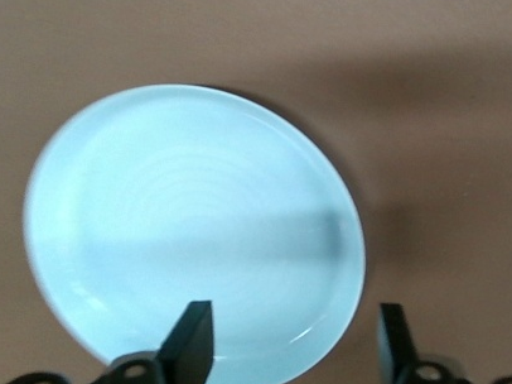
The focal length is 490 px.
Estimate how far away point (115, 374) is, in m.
0.11
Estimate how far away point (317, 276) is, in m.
0.28
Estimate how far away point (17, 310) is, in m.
0.31
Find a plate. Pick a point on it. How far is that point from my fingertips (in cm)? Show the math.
Where the fingertips would meet: pixel (298, 330), depth ~ 16.4 cm
Plate: pixel (172, 195), depth ~ 27.2 cm
Forward = object depth - fingertip depth = 27.2 - 16.4 = 10.8 cm
Right of the fingertips ~ -7.8 cm
Down from the fingertips ~ -3.6 cm
Straight-line distance = sqrt(forward**2 + right**2 + down**2) = sqrt(10.8**2 + (-7.8)**2 + (-3.6)**2) = 13.8 cm
